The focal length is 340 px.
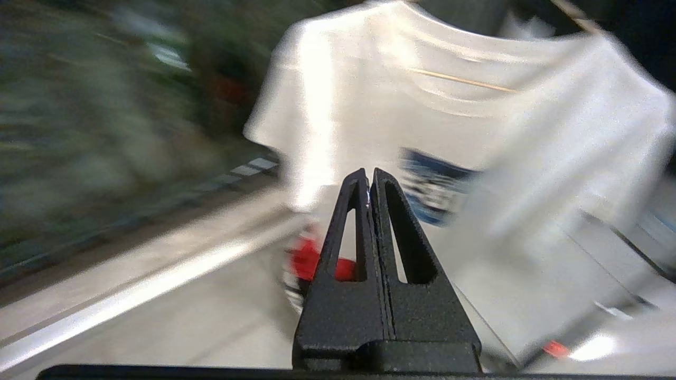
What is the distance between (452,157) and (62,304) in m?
1.162

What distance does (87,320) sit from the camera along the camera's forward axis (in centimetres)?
109.5

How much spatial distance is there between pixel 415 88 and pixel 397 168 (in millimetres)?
145

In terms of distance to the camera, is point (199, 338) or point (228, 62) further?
point (199, 338)

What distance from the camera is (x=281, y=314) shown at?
1316 millimetres

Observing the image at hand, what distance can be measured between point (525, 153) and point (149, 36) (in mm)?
727

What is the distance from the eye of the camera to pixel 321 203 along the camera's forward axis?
2.128ft

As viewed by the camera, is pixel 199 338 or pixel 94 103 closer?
pixel 94 103

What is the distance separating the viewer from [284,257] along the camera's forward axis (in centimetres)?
141.5

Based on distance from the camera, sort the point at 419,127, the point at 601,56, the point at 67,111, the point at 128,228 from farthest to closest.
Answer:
the point at 128,228 > the point at 67,111 > the point at 419,127 > the point at 601,56

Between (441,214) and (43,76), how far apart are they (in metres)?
0.787

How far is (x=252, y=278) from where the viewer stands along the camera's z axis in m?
1.356

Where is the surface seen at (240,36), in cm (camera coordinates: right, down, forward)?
(-22.4, -36.7, 79.5)

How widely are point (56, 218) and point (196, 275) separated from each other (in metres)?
0.493

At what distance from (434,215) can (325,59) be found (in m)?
0.327

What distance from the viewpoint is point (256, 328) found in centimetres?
127.4

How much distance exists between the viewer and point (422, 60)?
41.2 centimetres

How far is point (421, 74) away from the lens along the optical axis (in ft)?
1.398

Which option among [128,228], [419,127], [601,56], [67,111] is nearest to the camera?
[601,56]

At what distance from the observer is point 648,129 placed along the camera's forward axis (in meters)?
0.369

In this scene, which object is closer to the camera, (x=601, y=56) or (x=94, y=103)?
(x=601, y=56)

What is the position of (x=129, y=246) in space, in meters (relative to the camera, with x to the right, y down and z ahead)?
(-0.651, 0.165, 1.073)

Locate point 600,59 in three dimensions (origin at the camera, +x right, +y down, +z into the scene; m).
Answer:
(0.268, -0.137, 0.344)
